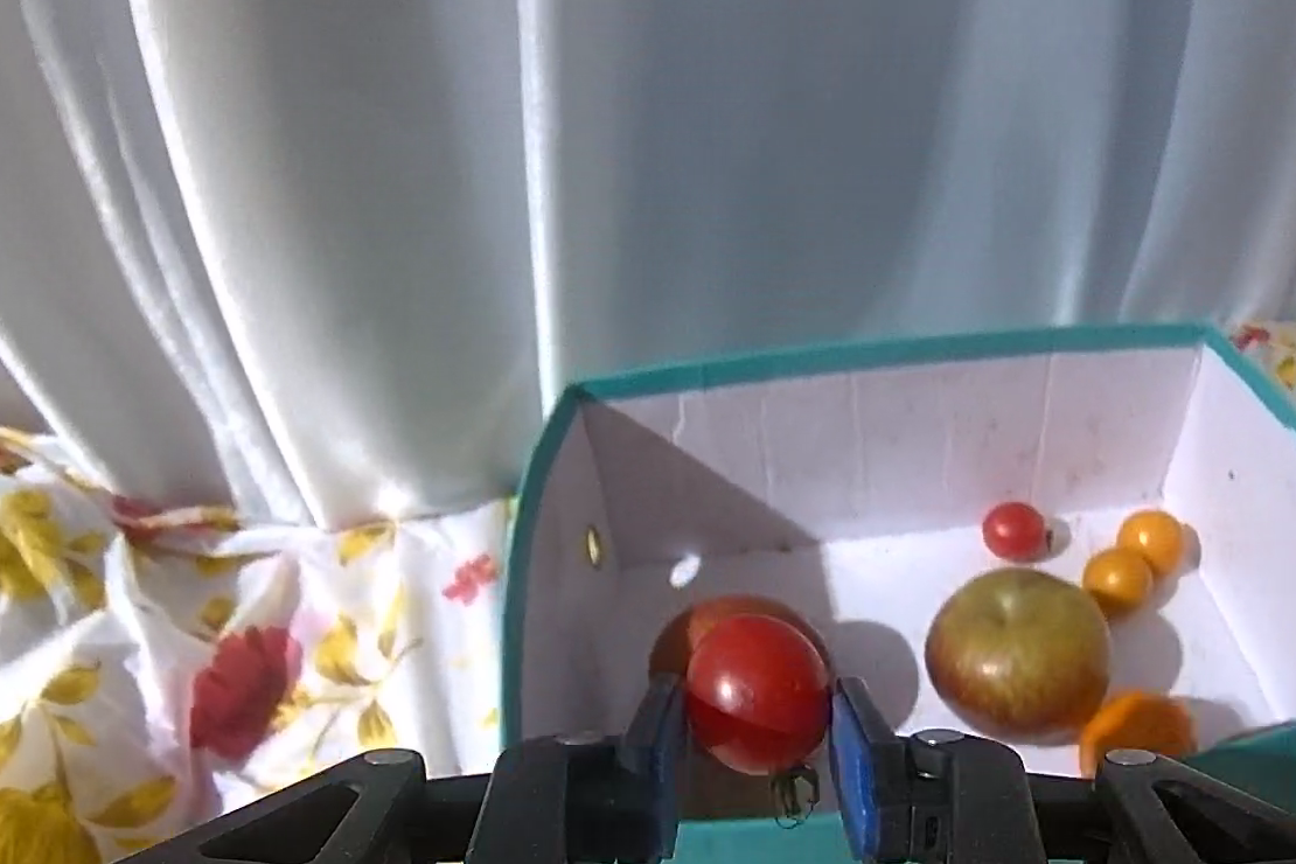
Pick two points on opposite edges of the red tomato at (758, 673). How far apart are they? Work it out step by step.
Actual span ≈ 2.7 cm
Edges: (758, 614), (758, 774)
Span in the image = 774 − 614 = 160 px
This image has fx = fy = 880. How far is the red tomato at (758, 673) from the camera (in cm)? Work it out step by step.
Depth = focal length × actual span ÷ span in the image = 880 × 2.7 ÷ 160 = 14.8 cm
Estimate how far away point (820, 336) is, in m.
0.46
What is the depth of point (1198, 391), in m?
0.36
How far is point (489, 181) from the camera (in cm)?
35.5
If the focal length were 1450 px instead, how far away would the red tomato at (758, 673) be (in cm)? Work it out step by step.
Depth = focal length × actual span ÷ span in the image = 1450 × 2.7 ÷ 160 = 24.5 cm
